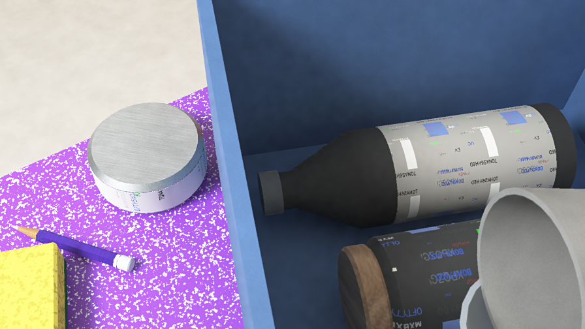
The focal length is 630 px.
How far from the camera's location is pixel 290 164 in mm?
489

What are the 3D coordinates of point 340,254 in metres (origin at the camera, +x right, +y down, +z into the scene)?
(0.030, 0.056, 0.388)

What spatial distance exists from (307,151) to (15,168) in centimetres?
126.1

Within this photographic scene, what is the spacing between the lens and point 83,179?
481 millimetres

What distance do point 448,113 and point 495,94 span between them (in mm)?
38

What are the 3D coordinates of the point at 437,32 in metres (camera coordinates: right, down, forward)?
(0.099, -0.090, 0.429)

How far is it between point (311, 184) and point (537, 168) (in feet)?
0.50

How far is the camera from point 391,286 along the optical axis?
1.138ft

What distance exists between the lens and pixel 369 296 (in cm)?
34.4

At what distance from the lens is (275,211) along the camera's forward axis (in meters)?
0.42

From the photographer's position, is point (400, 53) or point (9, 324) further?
point (400, 53)

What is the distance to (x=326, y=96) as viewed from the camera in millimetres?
458

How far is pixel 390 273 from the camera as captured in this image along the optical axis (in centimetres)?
35.0

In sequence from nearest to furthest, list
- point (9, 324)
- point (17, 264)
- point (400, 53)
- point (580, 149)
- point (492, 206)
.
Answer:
point (492, 206) → point (9, 324) → point (17, 264) → point (400, 53) → point (580, 149)

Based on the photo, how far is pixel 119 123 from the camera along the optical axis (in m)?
0.47

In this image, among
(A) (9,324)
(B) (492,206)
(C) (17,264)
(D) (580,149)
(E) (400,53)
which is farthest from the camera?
(D) (580,149)

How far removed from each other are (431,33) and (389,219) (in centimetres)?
12.9

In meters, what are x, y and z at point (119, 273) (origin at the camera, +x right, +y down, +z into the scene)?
(-0.119, 0.075, 0.433)

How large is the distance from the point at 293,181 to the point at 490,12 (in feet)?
0.57

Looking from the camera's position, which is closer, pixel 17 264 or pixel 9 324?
pixel 9 324

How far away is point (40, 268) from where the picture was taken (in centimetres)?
40.5

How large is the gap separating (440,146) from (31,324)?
28.0 cm

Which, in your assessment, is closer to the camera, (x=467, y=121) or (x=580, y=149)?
(x=467, y=121)
